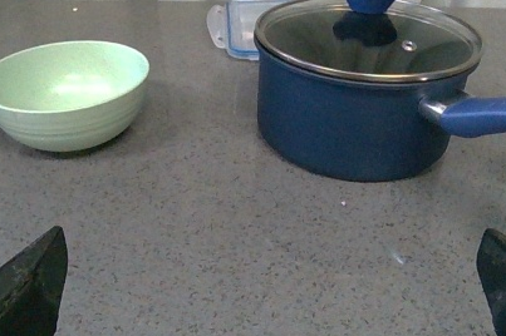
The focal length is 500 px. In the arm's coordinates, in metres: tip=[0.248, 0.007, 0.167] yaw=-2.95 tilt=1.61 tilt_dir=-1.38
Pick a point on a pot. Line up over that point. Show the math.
Pot: pixel (364, 100)
Where the gripper would land: below the picture
Gap right in the picture ≈ 0.084 m
Gap up in the picture ≈ 0.223 m
Picture right, in the arm's axes = (cos(yaw), sin(yaw)) = (cos(-2.95), sin(-2.95)) = (-0.982, -0.190)
Picture up, in the arm's axes = (-sin(yaw), cos(yaw)) = (0.190, -0.982)
Move = gap right × picture right + gap up × picture up = 0.084 × (-0.982, -0.190) + 0.223 × (0.190, -0.982) = (-0.040, -0.235) m
New position = tip + move = (0.248, 0.007) + (-0.040, -0.235) = (0.208, -0.228) m
Distance to move = √((-0.040)² + (-0.235)²) = 0.238 m
Lined up already (within 0.02 m)? 0.238 ≥ 0.02, so no
